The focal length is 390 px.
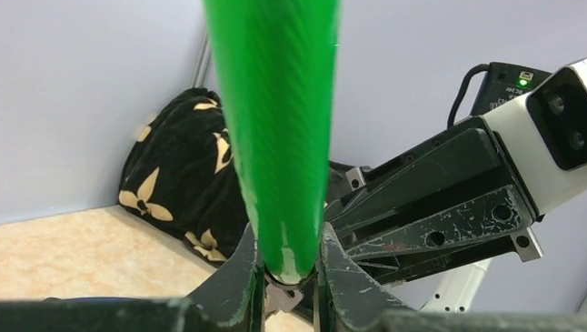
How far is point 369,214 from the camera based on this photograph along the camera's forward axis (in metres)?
0.20

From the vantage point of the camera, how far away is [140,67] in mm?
914

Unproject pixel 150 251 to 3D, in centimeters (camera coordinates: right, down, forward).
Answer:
(-29.6, 17.6, 80.3)

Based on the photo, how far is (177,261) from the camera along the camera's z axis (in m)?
0.80

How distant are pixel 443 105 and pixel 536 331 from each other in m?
0.87

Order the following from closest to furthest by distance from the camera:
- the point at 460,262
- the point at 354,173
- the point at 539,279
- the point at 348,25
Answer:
the point at 460,262, the point at 354,173, the point at 539,279, the point at 348,25

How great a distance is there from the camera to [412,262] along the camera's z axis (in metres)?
0.22

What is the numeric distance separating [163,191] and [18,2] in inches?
16.66

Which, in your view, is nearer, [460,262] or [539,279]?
[460,262]

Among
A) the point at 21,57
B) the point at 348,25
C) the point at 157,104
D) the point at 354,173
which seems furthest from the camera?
the point at 157,104

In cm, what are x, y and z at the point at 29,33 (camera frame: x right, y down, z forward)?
(-45.6, -22.9, 67.8)

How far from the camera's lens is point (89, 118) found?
2.766ft

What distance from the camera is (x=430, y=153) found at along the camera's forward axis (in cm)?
20.1

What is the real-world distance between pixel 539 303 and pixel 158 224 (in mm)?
834

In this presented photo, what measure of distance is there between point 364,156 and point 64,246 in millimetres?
648

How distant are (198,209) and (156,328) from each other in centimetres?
81.9

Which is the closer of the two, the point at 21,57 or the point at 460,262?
the point at 460,262

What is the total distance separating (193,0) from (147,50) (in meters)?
0.18

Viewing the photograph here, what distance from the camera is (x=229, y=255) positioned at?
83.9 cm

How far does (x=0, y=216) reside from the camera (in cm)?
73.9

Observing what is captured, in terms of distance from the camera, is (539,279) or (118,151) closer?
(539,279)

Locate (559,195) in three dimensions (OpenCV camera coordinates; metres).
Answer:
(0.126, 0.014, 0.184)

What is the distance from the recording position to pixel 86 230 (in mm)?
799
